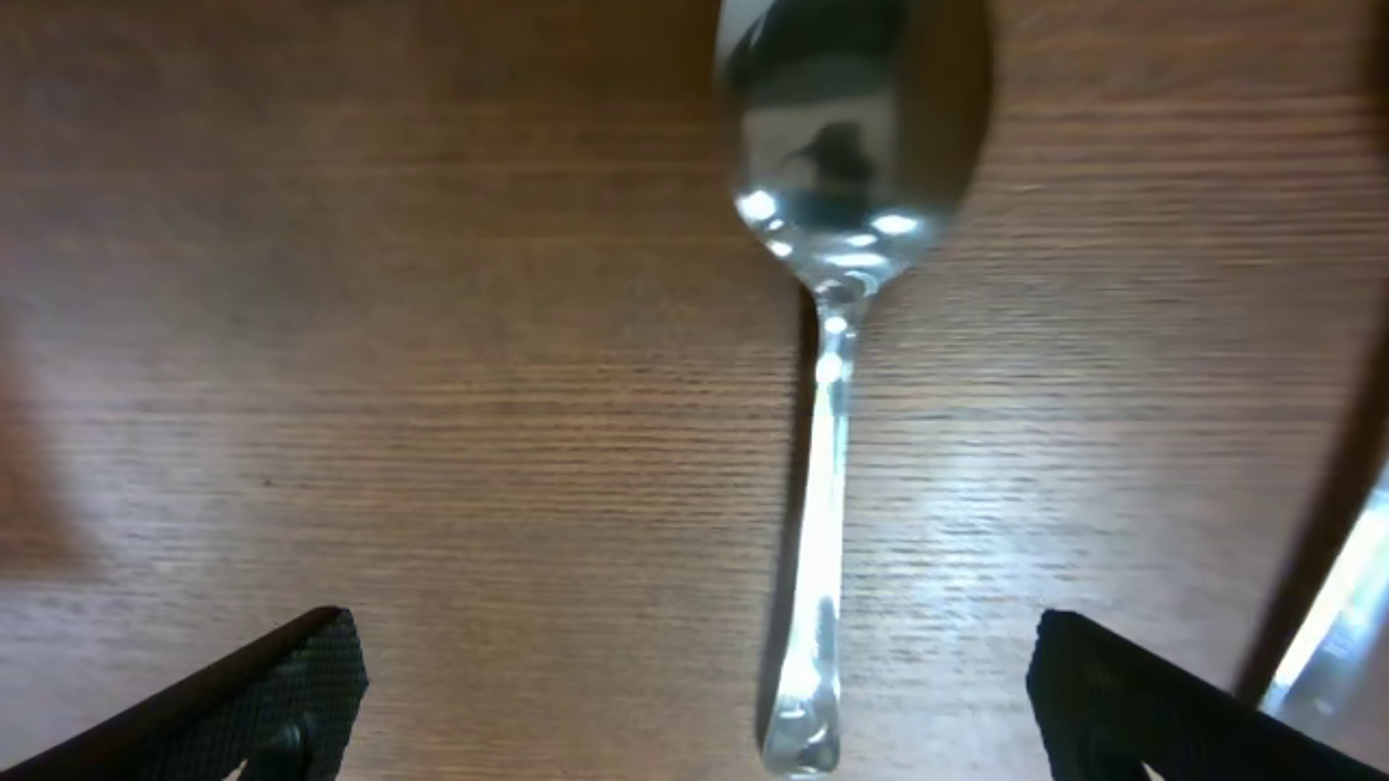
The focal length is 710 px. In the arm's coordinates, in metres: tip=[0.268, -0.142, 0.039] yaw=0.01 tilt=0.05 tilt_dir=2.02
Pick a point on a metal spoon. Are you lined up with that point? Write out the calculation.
Metal spoon: at (836, 326)
Where the gripper would land: (694, 466)
Error right in the image ≈ 0.024 m
Error up in the image ≈ 0.031 m
Image right, in the arm's axes = (cos(yaw), sin(yaw)) = (cos(0.01), sin(0.01)) = (1.000, 0.010)
Image up, in the arm's axes = (-sin(yaw), cos(yaw)) = (-0.010, 1.000)
Move = error right × image right + error up × image up = 0.024 × (1.000, 0.010) + 0.031 × (-0.010, 1.000) = (0.024, 0.031) m
New position = tip + move = (0.268, -0.142) + (0.024, 0.031) = (0.292, -0.111) m
Distance to move = √(0.024² + 0.031²) = 0.039 m
Lined up (within 0.02 m)? 0.039 ≥ 0.02, so no
